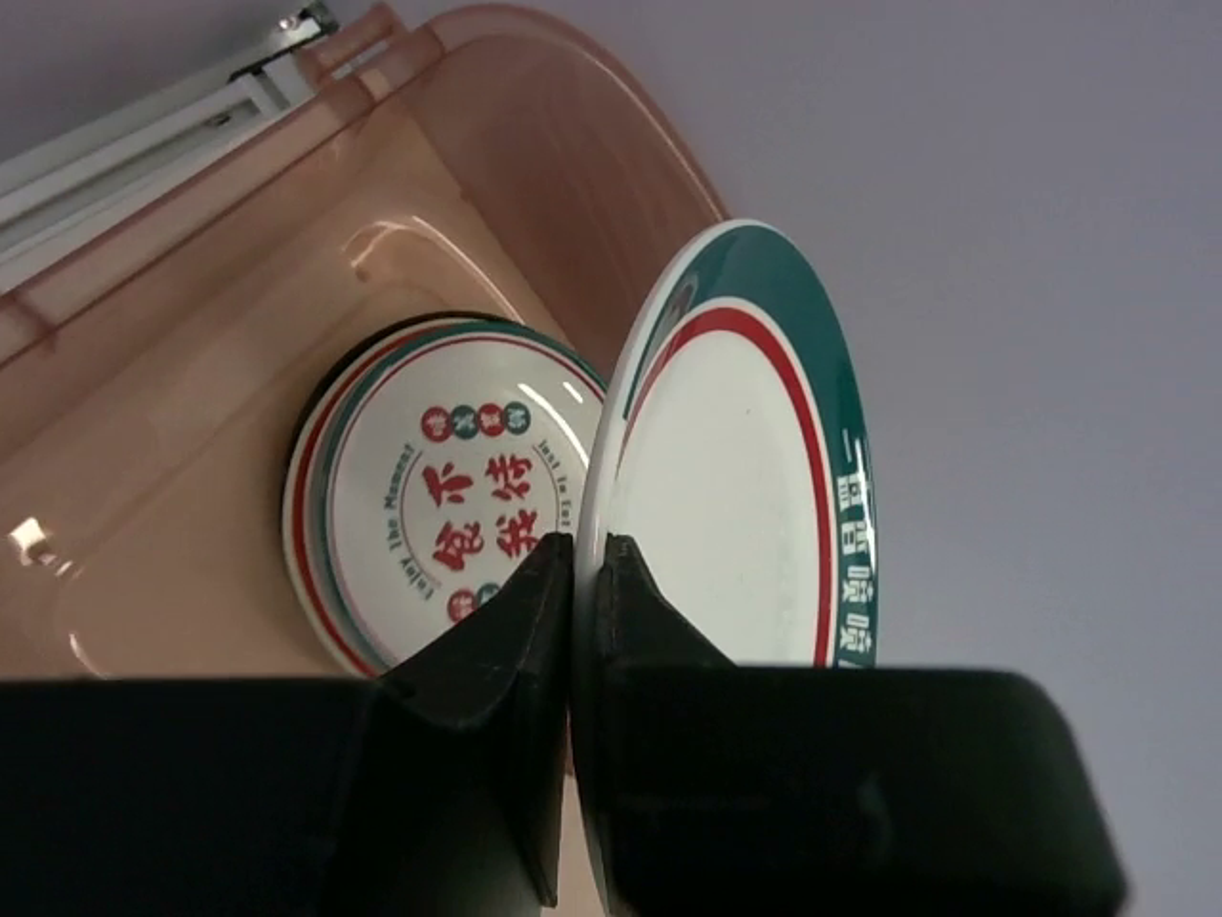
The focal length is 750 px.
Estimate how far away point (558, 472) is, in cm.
42.1
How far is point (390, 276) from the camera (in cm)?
42.5
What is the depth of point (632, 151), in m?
0.365
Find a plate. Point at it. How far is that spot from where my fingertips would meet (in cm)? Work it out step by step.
Where the fingertips would meet: at (586, 551), depth ≈ 14.9 cm
Plate: at (451, 449), depth ≈ 38.1 cm
Forward = object depth - fingertip depth = 38.1 - 14.9 = 23.2 cm
Right of the fingertips ≈ -7.8 cm
Down from the fingertips ≈ -2.6 cm
Total distance = sqrt(forward^2 + right^2 + down^2) = sqrt(23.2^2 + (-7.8)^2 + (-2.6)^2) = 24.6 cm
